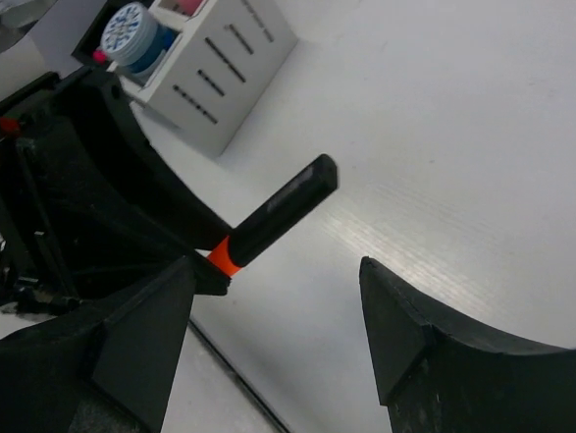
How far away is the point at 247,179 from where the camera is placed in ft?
1.541

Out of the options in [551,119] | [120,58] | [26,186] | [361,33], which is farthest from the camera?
[361,33]

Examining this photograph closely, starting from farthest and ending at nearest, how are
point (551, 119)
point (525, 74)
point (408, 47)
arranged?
point (408, 47)
point (525, 74)
point (551, 119)

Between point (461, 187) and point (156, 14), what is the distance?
1.265ft

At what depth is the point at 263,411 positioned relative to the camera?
0.364 metres

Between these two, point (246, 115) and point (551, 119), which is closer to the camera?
point (551, 119)

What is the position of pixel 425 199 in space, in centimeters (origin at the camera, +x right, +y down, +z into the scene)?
(12.8, -1.6, 35.8)

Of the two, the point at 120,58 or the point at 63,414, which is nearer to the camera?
the point at 63,414

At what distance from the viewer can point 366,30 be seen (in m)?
0.458

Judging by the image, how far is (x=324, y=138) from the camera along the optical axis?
43.5 cm

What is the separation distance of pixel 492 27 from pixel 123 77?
0.401 m

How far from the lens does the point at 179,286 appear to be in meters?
0.131

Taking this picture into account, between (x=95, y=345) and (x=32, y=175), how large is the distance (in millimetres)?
110

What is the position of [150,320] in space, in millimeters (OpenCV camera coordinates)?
(-38, 28, 105)

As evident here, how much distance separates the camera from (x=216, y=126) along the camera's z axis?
18.77 inches

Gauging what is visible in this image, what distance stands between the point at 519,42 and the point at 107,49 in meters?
0.412

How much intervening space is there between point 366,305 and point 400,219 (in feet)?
0.798

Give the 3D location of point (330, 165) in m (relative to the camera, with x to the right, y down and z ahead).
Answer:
(0.019, -0.023, 0.177)

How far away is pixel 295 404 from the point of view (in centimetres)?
35.3

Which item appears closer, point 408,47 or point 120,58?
point 120,58

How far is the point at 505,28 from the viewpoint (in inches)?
14.78

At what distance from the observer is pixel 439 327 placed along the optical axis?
0.080 metres

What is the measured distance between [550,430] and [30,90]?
208mm
